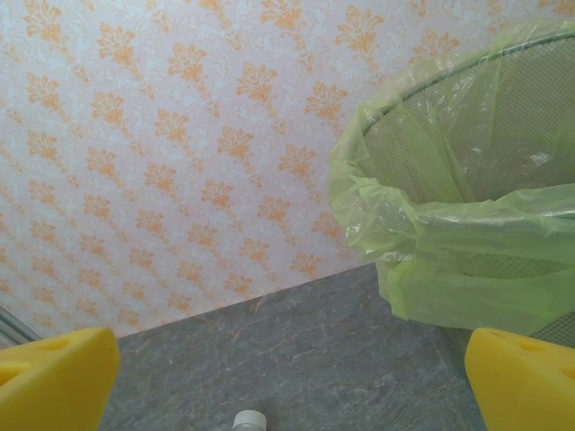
**Question:** Does the translucent light-green bag-lined bin at (x=468, y=215) appear closer to the camera than point (x=227, y=407) in this picture?
A: No
B: Yes
**Answer:** B

**Question:** Is point (x=297, y=414) out past 65 centimeters from the camera?
A: Yes
B: No
**Answer:** B

**Question:** Which is closer to the camera if you compare point (x=64, y=177) and point (x=213, y=30)?
A: point (x=213, y=30)
B: point (x=64, y=177)
**Answer:** A

**Question:** Of point (x=305, y=285) and point (x=127, y=107), which one is farther from the camera?
A: point (x=305, y=285)
B: point (x=127, y=107)
**Answer:** A

**Question:** Q: distance between the translucent light-green bag-lined bin at (x=468, y=215) and point (x=287, y=97)?
A: 76.6 centimeters
B: 34.3 centimeters
C: 51.3 centimeters
D: 23.0 centimeters
**Answer:** B

**Question:** Camera distance of point (x=287, y=97)?
A: 23.7 centimeters
B: 46.9 centimeters
C: 92.9 centimeters
**Answer:** B

